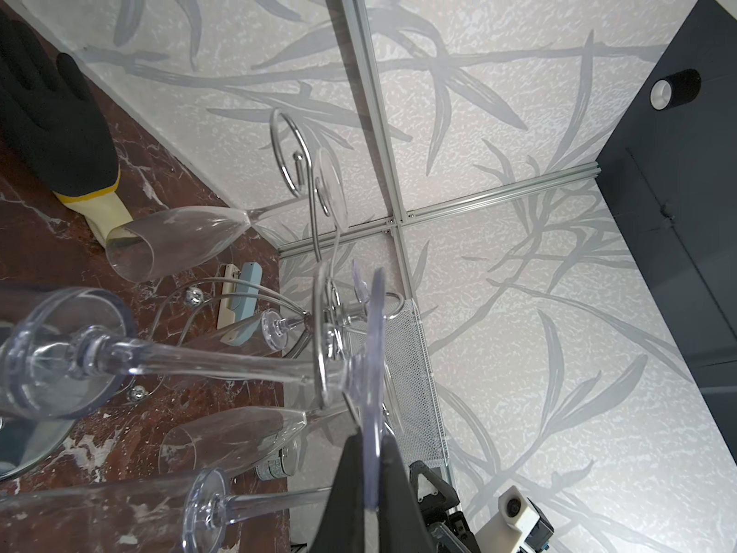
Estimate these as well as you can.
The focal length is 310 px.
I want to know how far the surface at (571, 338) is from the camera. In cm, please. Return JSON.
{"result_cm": 76.1}
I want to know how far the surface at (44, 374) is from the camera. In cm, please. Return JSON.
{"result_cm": 9.8}
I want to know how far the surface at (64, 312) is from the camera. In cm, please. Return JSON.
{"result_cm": 10.5}
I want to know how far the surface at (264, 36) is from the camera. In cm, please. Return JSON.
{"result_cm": 46.9}
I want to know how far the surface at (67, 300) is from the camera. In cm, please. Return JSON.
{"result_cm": 10.6}
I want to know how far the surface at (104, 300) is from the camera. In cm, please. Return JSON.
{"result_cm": 11.6}
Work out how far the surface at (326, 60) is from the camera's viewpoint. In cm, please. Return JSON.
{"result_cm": 51.5}
